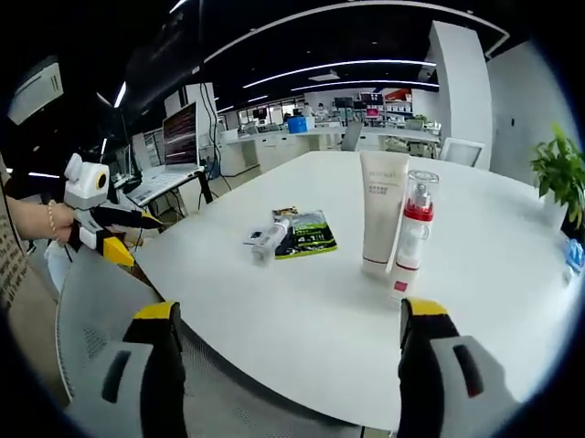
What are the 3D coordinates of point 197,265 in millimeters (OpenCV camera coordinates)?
(-189, 97, 354)

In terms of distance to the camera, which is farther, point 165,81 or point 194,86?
point 194,86

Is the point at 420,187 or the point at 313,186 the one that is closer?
the point at 420,187

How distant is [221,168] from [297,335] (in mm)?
4112

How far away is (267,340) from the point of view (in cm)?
20.5

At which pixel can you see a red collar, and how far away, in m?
(419, 212), 0.180 m

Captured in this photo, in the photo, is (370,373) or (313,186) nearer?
(370,373)

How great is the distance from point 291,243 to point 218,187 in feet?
10.882

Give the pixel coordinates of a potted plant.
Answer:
(555, 169)

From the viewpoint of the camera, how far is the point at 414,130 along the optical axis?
3110mm

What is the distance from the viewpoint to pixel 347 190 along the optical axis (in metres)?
0.577

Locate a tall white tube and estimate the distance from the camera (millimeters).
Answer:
[382, 213], 219 millimeters

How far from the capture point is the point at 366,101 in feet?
13.216

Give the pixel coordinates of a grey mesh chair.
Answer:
(91, 302)

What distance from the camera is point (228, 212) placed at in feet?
1.847

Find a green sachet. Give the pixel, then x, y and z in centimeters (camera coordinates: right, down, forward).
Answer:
(309,236), at (3.9, 3.7, 38.8)

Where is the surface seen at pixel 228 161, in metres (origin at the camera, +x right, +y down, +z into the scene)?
(-1.259, -1.175, 3.644)

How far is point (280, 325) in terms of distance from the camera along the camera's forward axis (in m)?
0.224

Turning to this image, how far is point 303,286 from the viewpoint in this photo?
0.280 m

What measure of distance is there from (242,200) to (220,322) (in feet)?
1.490

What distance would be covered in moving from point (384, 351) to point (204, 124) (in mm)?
4970

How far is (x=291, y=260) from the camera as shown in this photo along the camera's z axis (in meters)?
0.338
